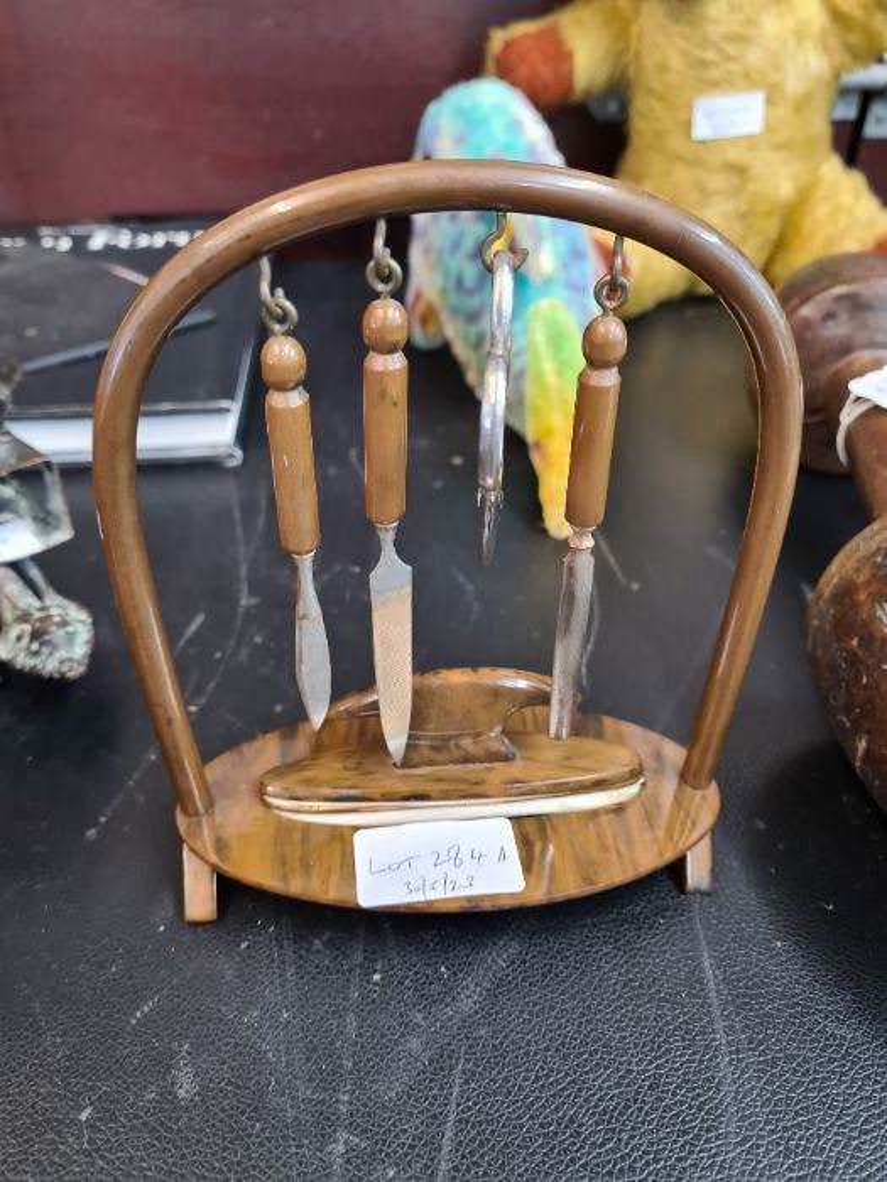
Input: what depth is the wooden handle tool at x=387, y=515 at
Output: Roughly 36.3 cm from the viewpoint.
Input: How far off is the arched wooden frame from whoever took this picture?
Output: About 33.6 cm.
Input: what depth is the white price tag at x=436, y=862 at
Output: 40.2 cm, roughly.
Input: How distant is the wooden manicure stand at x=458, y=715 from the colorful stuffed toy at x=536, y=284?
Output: Approximately 17.0 cm.
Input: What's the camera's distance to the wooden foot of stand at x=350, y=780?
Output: I'd say 40.5 cm.
